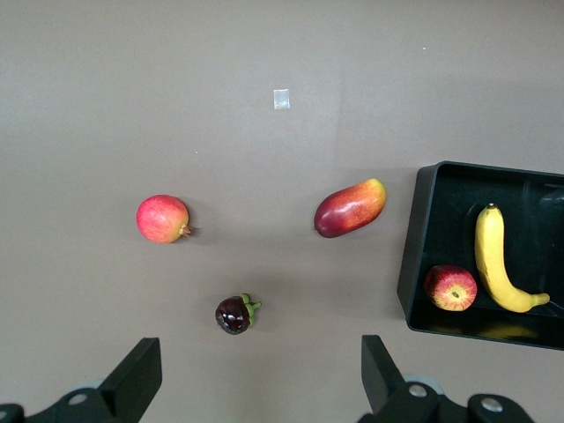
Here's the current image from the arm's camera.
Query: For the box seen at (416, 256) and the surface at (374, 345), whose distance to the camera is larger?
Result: box seen at (416, 256)
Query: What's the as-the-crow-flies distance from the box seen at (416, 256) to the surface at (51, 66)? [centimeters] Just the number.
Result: 64.8
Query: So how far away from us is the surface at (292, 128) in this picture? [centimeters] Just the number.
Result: 54.2
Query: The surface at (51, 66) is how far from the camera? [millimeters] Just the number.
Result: 553
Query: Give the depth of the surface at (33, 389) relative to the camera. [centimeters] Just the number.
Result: 65.9
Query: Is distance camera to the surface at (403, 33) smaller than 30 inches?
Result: Yep
